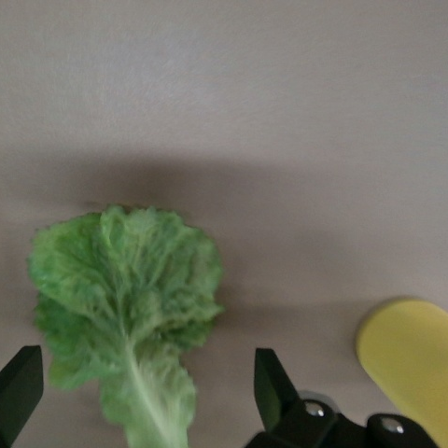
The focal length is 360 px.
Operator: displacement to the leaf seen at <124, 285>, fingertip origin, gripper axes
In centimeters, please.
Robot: Left: 1.9 cm / up: 1.9 cm / forward: 5.2 cm.
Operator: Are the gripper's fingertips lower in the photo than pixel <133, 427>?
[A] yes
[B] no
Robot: [B]
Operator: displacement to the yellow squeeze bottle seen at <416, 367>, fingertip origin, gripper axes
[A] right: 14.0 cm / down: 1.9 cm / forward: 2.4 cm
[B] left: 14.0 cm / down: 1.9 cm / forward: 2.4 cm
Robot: [A]
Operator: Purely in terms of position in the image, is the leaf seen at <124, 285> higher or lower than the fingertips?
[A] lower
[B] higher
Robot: [B]
